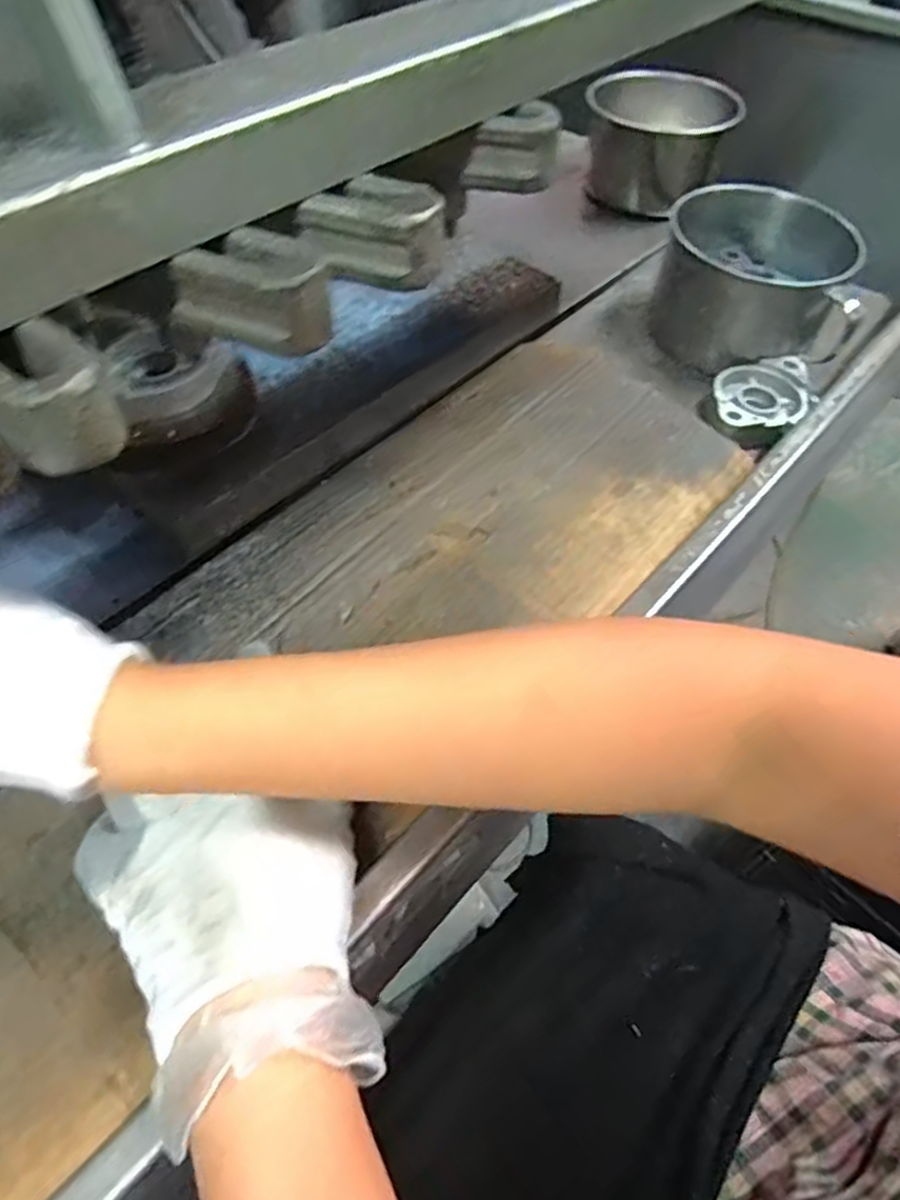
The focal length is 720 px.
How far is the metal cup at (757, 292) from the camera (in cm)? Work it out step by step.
Edges: (660, 268), (862, 268)
Real size ~ 15.3 cm
Apparent size = 862 - 660 = 202 px
Depth = focal length * real size / apparent size = 720 * 15.3 / 202 = 54.5 cm
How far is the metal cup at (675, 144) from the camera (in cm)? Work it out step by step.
Edges: (586, 104), (746, 105)
Real size ~ 16.1 cm
Apparent size = sqrt((746 - 586)**2 + (105 - 104)**2) = 160 px
Depth = focal length * real size / apparent size = 720 * 16.1 / 160 = 72.5 cm
